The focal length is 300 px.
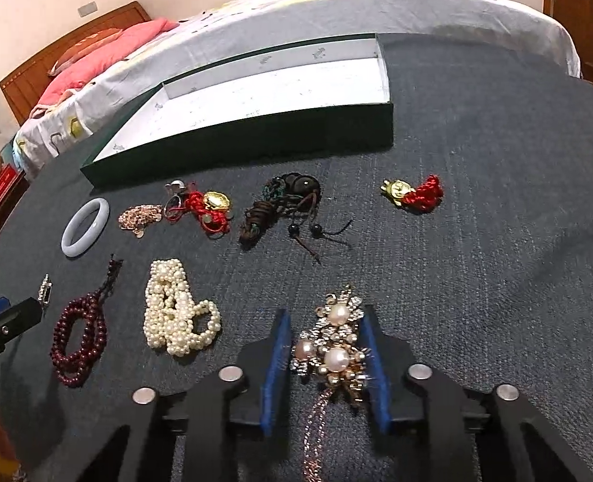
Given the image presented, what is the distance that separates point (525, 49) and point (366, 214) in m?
0.56

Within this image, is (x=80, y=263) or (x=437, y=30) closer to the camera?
(x=80, y=263)

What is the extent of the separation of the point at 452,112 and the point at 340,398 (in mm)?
233

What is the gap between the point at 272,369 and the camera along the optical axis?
0.08 metres

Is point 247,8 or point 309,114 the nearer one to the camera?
point 309,114

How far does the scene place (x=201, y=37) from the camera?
516 millimetres

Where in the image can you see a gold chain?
(140, 217)

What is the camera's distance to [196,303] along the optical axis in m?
0.15

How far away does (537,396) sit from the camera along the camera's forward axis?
0.08m

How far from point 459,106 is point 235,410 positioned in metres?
0.27

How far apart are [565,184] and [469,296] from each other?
0.12 metres

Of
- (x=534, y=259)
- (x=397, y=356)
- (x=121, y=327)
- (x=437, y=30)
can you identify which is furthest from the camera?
(x=437, y=30)

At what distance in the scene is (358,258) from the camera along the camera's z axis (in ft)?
0.48

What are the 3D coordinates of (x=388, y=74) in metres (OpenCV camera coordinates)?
(0.099, -0.187, 0.278)

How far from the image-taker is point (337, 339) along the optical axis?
108 mm

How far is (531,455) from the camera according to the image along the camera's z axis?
0.120 feet

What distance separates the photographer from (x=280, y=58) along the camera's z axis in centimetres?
33.4

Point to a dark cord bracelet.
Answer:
(284, 207)

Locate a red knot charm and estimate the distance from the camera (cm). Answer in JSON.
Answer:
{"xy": [202, 204], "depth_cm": 18.9}

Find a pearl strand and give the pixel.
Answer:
(176, 317)

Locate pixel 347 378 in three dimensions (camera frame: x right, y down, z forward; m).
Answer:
(0.018, 0.051, 0.099)
